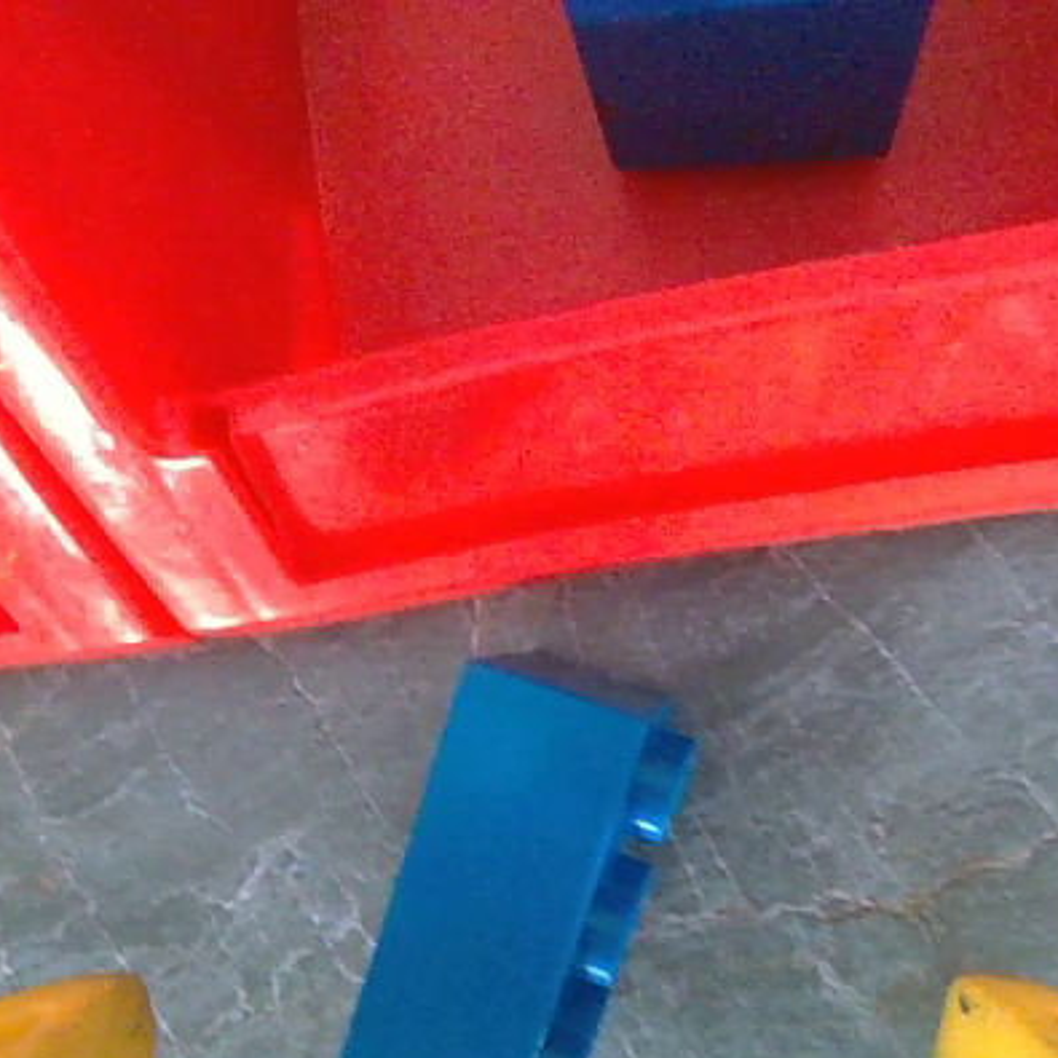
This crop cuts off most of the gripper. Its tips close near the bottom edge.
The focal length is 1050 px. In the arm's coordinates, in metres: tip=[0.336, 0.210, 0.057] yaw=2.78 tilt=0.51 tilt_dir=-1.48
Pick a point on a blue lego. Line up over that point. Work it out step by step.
Blue lego: pixel (494, 925)
Going straight down, the gripper lands at: (570, 994)
Offset right in the image: about -0.008 m
Offset up in the image: about 0.006 m
Image right, in the arm's axes = (cos(yaw), sin(yaw)) = (cos(2.78), sin(2.78)) = (-0.935, 0.354)
Image up, in the arm's axes = (-sin(yaw), cos(yaw)) = (-0.354, -0.935)
Move = offset right * image right + offset up * image up = -0.008 * (-0.935, 0.354) + 0.006 * (-0.354, -0.935) = (0.005, -0.008) m
Target = tip + move = (0.336, 0.210) + (0.005, -0.008) = (0.341, 0.202) m
Distance to move = sqrt(0.005^2 + (-0.008)^2) = 0.009 m
Lined up to begin with (within 0.02 m)? 0.009 < 0.02, so yes
